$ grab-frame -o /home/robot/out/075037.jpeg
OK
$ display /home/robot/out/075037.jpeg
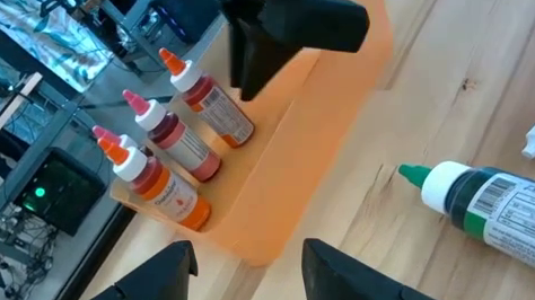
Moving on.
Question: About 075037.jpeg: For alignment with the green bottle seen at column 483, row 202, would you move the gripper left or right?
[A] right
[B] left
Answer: [A] right

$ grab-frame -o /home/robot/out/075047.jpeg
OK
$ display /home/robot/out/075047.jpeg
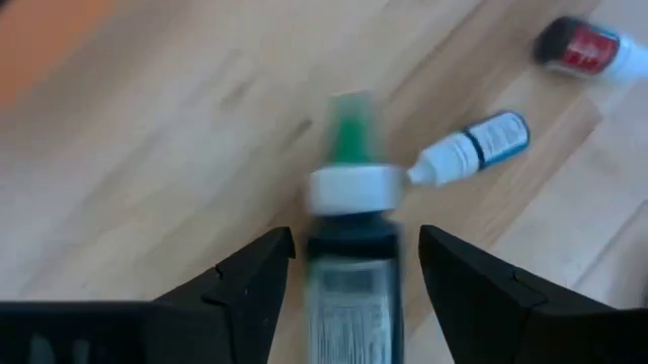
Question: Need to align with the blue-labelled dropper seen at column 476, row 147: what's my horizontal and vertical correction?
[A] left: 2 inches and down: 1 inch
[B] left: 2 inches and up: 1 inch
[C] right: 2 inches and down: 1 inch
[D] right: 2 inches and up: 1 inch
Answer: [D] right: 2 inches and up: 1 inch

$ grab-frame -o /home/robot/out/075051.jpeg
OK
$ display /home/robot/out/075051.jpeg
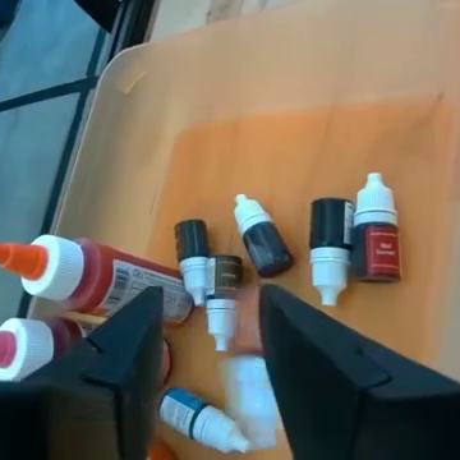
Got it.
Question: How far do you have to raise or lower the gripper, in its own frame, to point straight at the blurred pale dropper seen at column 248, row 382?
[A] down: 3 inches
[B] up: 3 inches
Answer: [A] down: 3 inches

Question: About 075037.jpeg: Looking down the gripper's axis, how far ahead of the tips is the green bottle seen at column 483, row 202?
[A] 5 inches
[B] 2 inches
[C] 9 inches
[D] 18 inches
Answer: [B] 2 inches

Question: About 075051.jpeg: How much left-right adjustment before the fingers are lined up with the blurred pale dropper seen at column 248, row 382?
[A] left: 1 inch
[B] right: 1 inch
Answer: [B] right: 1 inch

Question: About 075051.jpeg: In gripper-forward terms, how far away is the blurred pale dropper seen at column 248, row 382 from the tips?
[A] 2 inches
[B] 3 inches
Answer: [B] 3 inches

